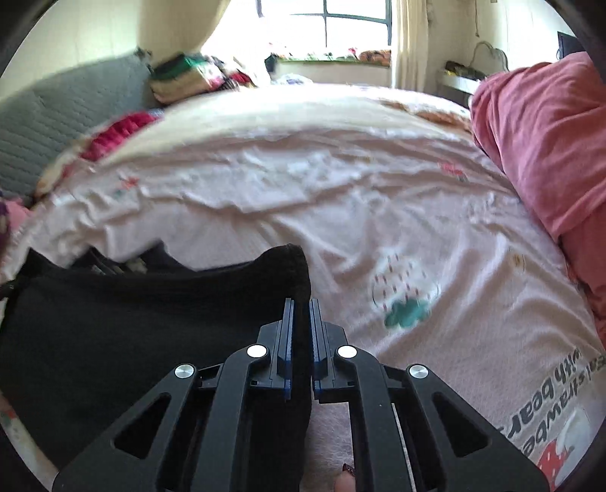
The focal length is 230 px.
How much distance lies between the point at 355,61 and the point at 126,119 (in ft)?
7.629

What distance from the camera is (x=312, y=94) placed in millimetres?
886

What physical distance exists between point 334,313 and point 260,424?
3.51 inches

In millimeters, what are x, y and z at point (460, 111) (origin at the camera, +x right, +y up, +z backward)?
(787, 672, -791)

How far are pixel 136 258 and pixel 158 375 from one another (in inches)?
5.23

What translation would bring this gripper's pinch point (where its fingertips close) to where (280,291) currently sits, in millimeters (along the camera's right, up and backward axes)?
(-15, 9, -19)

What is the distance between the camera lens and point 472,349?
0.394 ft

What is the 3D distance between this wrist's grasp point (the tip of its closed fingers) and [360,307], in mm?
50

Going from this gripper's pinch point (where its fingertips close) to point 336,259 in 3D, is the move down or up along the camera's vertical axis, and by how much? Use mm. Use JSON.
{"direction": "up", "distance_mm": 28}

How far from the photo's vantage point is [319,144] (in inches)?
14.67

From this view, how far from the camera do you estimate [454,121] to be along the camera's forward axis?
1.811 feet

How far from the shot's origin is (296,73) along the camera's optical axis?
78.49 inches

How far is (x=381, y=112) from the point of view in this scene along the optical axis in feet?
2.001

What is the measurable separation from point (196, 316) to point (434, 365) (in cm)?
16.8

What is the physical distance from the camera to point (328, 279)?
17.4 cm

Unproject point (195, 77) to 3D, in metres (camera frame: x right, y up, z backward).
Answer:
(-0.765, 1.246, -1.216)

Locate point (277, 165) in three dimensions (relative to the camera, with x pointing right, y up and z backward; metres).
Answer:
(-0.035, 0.124, -0.333)

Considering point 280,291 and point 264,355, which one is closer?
point 264,355

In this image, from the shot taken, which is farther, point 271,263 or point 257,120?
point 257,120

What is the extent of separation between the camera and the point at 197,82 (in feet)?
4.080

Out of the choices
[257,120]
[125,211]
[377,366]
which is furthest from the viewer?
[257,120]

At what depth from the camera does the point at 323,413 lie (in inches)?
4.19

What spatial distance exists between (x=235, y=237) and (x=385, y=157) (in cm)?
25.9

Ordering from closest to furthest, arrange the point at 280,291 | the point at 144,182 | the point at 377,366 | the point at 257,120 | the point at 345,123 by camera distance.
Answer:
the point at 377,366
the point at 280,291
the point at 144,182
the point at 345,123
the point at 257,120

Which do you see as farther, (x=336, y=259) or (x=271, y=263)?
(x=336, y=259)

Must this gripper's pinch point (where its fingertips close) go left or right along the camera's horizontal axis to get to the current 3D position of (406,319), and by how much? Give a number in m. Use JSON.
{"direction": "right", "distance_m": 0.073}

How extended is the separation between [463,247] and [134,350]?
303 millimetres
